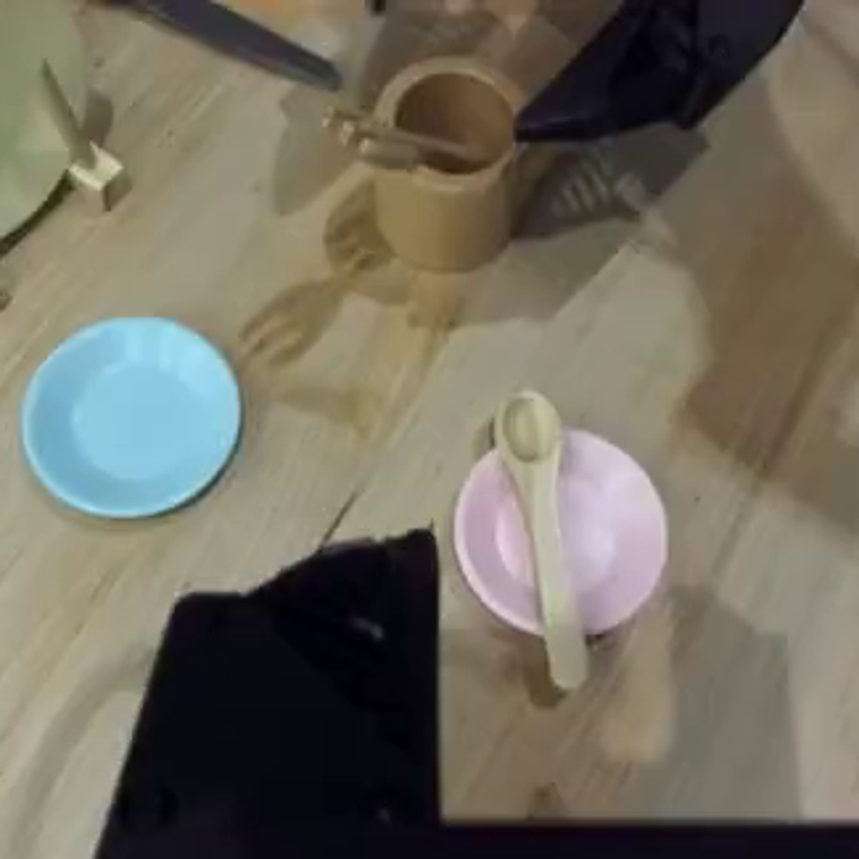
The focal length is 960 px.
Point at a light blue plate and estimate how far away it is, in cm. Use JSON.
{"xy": [136, 418], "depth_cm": 36.2}
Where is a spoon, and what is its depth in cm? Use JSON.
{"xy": [537, 529], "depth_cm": 35.2}
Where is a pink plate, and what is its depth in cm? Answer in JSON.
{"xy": [598, 529], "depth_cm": 35.9}
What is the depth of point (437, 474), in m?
0.367
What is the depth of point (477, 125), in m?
0.370
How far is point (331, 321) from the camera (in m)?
0.383
